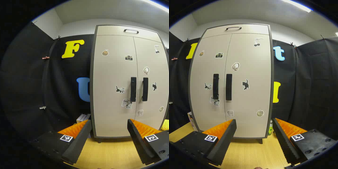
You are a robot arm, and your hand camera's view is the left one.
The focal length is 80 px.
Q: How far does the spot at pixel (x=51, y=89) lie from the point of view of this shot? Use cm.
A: 96.1 cm.
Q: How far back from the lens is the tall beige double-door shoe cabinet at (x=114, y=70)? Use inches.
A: Depth: 15.2 in.
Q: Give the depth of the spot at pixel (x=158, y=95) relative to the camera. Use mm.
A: 288 mm, roughly.
